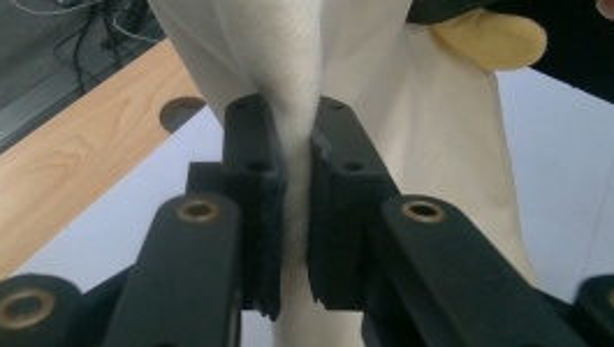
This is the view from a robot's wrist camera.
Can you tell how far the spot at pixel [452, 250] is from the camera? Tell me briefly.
About 2.8 inches from the camera.

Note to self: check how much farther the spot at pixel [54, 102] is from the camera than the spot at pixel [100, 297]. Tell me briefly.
Roughly 43.8 inches.

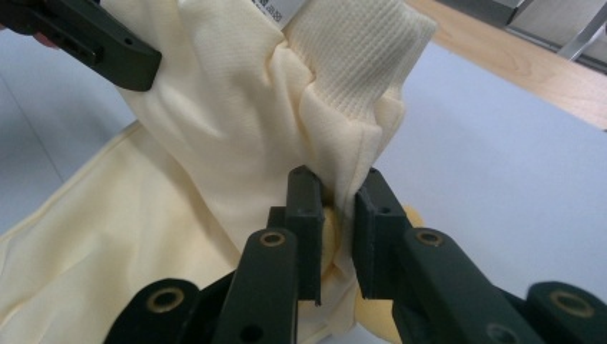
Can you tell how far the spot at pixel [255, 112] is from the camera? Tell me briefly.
About 3.9 inches from the camera.

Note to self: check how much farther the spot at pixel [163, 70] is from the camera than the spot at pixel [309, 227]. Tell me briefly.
Roughly 2.2 inches.

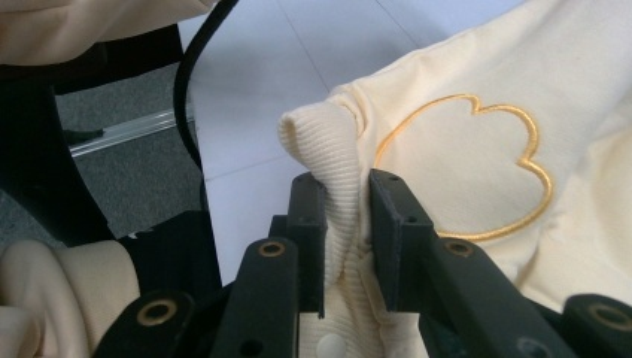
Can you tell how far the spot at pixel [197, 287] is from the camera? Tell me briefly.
About 10.3 inches from the camera.

